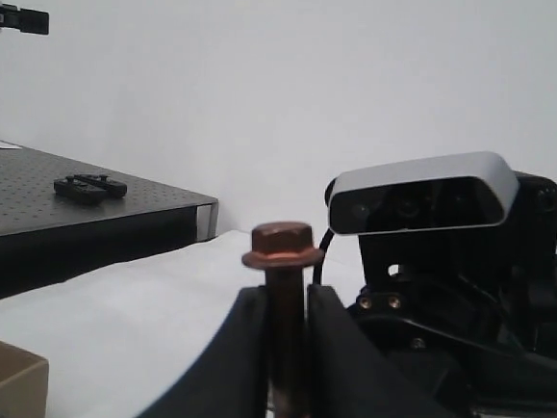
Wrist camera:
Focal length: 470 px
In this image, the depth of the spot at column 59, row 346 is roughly 0.41 m.
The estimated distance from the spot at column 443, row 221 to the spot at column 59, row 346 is 0.35 m.
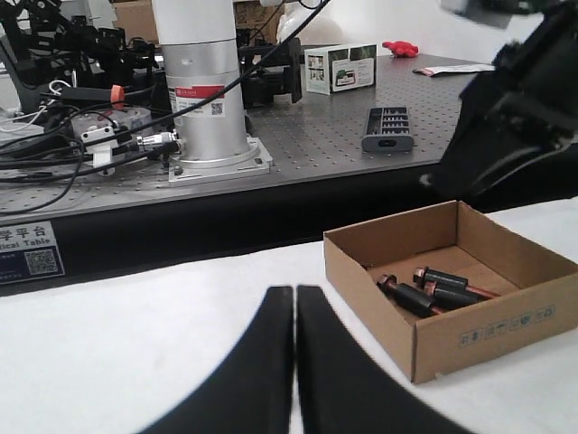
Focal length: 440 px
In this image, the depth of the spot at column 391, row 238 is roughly 0.44 m.
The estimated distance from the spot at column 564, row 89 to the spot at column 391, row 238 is 0.21 m.
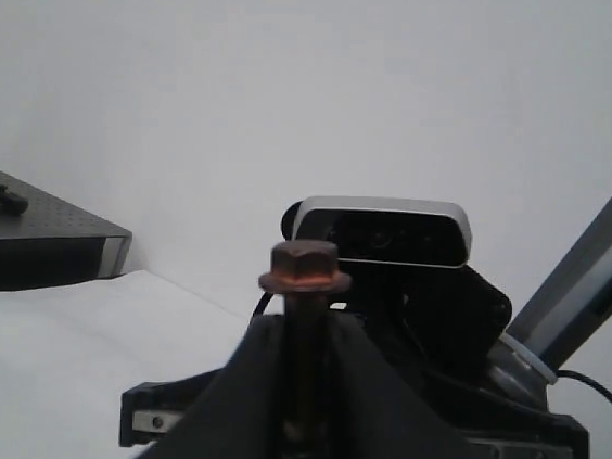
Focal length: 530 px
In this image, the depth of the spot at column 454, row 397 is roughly 0.21 m.
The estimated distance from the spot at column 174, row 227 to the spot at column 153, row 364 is 0.33 m.
